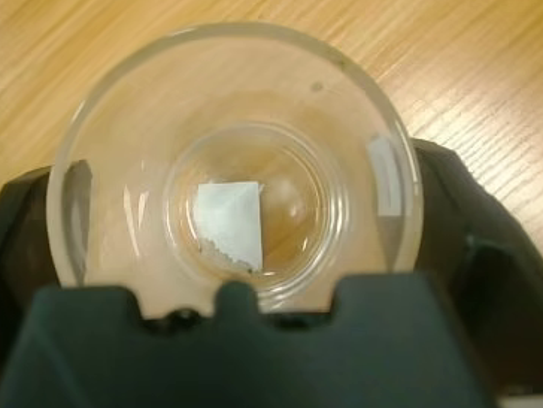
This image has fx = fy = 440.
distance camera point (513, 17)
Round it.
Around 7 inches.
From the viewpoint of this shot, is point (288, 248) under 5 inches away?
No
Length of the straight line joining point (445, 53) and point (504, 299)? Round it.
Just about 5 inches.
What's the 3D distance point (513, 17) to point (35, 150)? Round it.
About 7 inches apart.
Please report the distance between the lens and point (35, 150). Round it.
Close to 7 inches.
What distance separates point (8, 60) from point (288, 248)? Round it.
Roughly 5 inches in a straight line.
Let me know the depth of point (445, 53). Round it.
7 inches or so.
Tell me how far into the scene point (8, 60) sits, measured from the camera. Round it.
7 inches.
